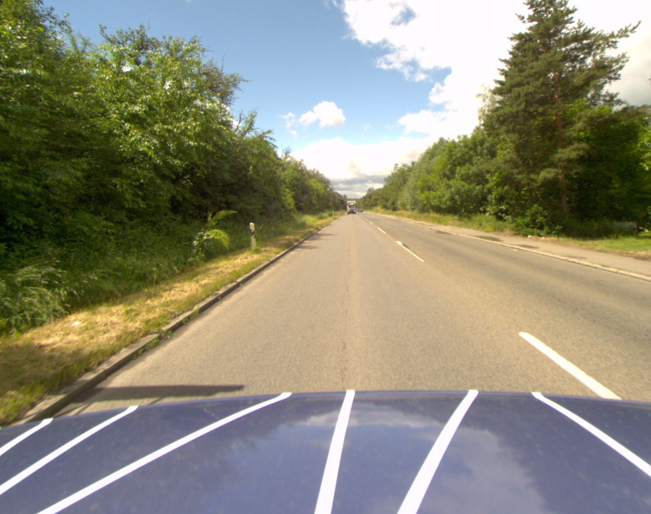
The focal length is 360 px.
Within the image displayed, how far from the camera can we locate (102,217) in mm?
10849

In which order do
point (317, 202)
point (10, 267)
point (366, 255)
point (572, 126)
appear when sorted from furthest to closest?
point (317, 202), point (572, 126), point (366, 255), point (10, 267)

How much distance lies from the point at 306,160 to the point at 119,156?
4171 centimetres

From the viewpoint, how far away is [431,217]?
125 feet

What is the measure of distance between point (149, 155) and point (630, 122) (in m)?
19.0

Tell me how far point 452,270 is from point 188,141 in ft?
32.7

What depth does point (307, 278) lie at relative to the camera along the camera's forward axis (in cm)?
891

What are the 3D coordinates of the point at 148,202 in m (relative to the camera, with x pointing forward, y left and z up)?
(12.26, 5.74, 1.86)

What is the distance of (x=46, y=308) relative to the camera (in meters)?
5.68

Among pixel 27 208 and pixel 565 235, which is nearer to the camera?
pixel 27 208

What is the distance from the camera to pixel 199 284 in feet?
25.8

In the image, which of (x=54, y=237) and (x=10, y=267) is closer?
(x=10, y=267)

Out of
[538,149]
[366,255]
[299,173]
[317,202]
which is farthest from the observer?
[317,202]

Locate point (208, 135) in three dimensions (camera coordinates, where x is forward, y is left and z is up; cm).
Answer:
(1444, 462, 490)

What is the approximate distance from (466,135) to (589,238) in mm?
16620

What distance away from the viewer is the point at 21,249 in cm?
818

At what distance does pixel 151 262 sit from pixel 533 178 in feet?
49.8

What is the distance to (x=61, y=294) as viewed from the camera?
6.81m

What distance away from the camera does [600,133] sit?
56.0ft

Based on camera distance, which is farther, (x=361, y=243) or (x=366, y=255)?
(x=361, y=243)

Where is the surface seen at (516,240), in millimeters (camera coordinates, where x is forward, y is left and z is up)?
(16747, -9200, 784)

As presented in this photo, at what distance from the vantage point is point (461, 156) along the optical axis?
1094 inches

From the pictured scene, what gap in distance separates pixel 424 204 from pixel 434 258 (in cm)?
4052
